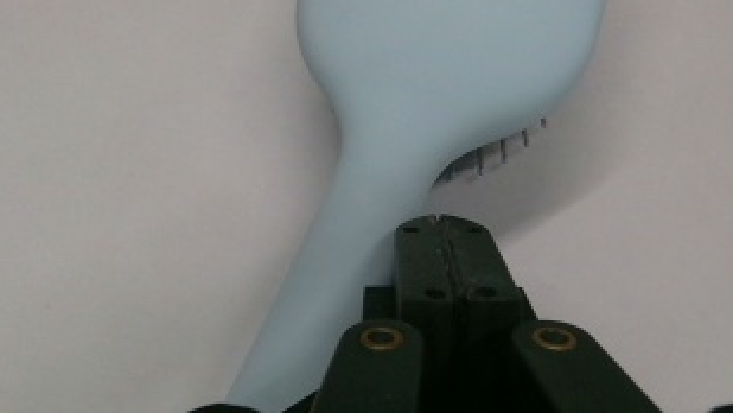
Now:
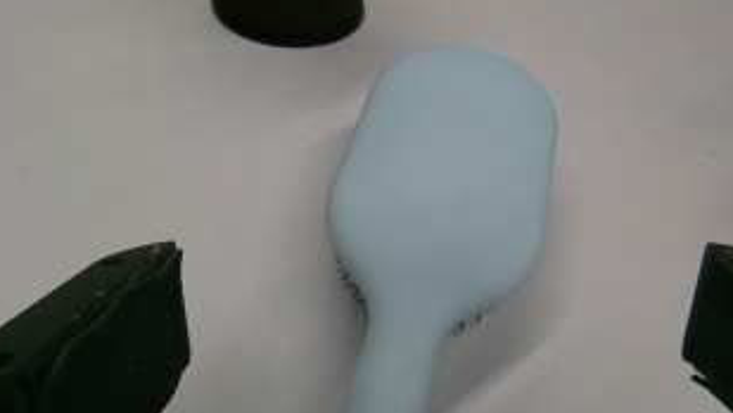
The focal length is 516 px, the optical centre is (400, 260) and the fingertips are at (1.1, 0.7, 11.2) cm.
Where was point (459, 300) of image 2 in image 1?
[464, 121]
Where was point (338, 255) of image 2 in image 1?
[311, 69]
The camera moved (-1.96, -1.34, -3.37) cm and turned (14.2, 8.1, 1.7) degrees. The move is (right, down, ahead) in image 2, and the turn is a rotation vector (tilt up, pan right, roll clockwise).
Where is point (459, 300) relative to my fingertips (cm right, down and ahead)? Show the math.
In image 1: (464, 121)
Lens distortion: small
Corrected for the turn = (464, 121) rotated by (-14.2, -8.1, -1.7) degrees = (387, 252)
Parallax in x = 387 - 459 = -72 px
Pixels from centre = 387 - 400 = -13 px
Depth = (focal length * move right - pixels from centre * move ahead) / parallax = (516 * (-1.96) - (-13) * (-3.37)) / (-72) = (-1011.36 - 43.81) / (-72) = -1055.17 / (-72) = 14.7 cm
Right of the camera = (x - centre x) * depth / focal length = (459 - 400) * 14.7 / 516 = 1.7 cm
Down from the camera = (y - centre y) * depth / focal length = (300 - 260) * 14.7 / 516 = 1.1 cm
Offset = (right, down, depth) - fingertips = (1.7, 1.1, 14.7) - (1.1, 0.7, 11.2) = (0.6, 0.4, 3.5) cm
Between the fingers? no
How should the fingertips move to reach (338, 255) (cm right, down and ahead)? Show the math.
In image 1: (311, 69)
Lens distortion: small
Corrected for the turn = (311, 69) rotated by (-14.2, -8.1, -1.7) degrees = (237, 205)
Parallax in x = 237 - 338 = -101 px
Pixels from centre = 237 - 400 = -163 px
Depth = (focal length * move right - pixels from centre * move ahead) / parallax = (516 * (-1.96) - (-163) * (-3.37)) / (-101) = (-1011.36 - 549.31) / (-101) = -1560.67 / (-101) = 15.5 cm
Right of the camera = (x - centre x) * depth / focal length = (338 - 400) * 15.5 / 516 = -1.9 cm
Down from the camera = (y - centre y) * depth / focal length = (255 - 260) * 15.5 / 516 = -0.2 cm
Offset = (right, down, depth) - fingertips = (-1.9, -0.2, 15.5) - (1.1, 0.7, 11.2) = (-3.0, -0.9, 4.3) cm
Between the fingers? no
